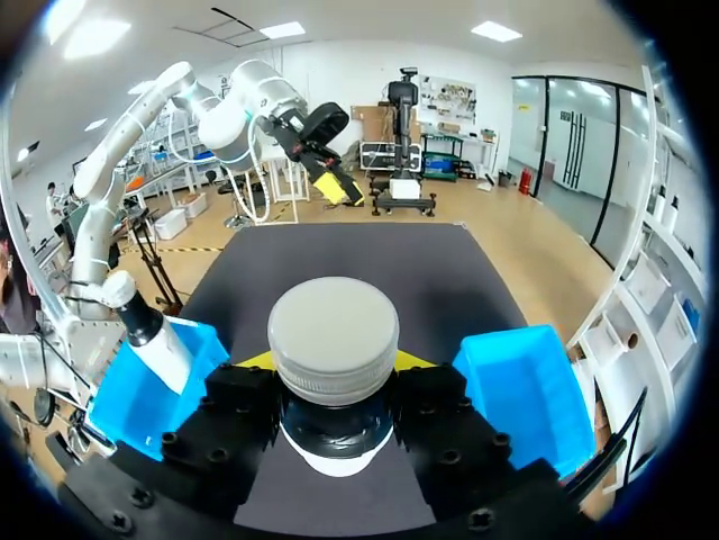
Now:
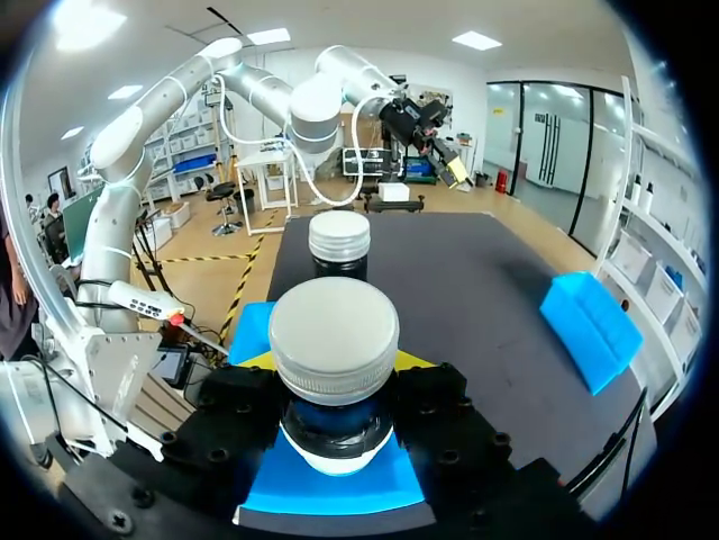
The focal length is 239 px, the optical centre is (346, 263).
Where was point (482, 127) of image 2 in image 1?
[507, 124]
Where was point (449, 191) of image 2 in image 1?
[470, 190]
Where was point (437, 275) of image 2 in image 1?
hidden
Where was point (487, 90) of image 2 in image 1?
[512, 85]
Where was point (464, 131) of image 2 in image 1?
[488, 127]
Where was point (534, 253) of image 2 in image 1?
[497, 279]
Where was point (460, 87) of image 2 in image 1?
[484, 80]
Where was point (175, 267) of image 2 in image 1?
[182, 257]
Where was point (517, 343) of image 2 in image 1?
hidden
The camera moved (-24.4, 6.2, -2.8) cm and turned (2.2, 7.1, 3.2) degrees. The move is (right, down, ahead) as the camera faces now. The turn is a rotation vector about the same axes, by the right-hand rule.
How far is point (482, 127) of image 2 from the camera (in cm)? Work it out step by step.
Match in image 1: (507, 124)
Lens distortion: too large to triangulate
Depth ~ 371.7 cm
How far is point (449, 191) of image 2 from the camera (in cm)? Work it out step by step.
Match in image 1: (470, 190)
Lens distortion: too large to triangulate
Depth ~ 332.7 cm
